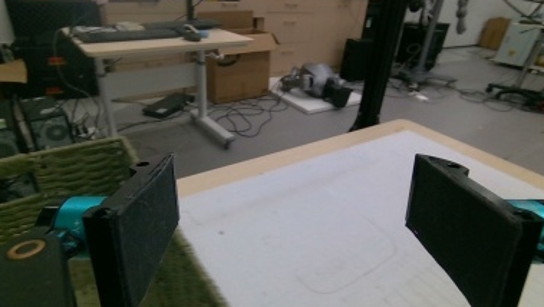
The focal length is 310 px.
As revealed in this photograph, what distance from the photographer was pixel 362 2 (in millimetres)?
3223

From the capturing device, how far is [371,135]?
0.704 metres

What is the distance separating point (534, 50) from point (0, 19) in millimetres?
4770

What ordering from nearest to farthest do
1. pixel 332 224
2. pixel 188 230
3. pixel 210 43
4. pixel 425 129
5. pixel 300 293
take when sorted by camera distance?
pixel 300 293 → pixel 188 230 → pixel 332 224 → pixel 425 129 → pixel 210 43

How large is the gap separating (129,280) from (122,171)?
1.039 ft

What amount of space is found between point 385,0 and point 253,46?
1256mm

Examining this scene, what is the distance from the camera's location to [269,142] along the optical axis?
1999mm

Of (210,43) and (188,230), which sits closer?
(188,230)

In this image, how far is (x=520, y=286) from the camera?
0.216ft

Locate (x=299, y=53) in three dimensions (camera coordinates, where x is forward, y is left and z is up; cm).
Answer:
(309.8, -26.7, 98.7)

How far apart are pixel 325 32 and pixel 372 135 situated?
8.948 feet

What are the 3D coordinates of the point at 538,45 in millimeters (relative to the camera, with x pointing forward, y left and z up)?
(3213, -2690, 1093)

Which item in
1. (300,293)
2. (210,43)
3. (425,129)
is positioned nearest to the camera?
(300,293)

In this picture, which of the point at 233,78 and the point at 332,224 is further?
the point at 233,78

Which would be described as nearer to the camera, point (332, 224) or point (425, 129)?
point (332, 224)

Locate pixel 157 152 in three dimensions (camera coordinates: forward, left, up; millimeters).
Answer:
(1797, 670, 4)

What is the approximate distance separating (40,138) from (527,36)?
16.455ft

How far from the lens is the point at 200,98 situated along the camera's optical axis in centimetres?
202.3

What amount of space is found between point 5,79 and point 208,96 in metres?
1.335

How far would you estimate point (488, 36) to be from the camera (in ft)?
16.495

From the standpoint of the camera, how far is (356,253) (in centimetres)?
38.2

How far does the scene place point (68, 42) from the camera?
2.213 meters

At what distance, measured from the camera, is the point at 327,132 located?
2.188 metres
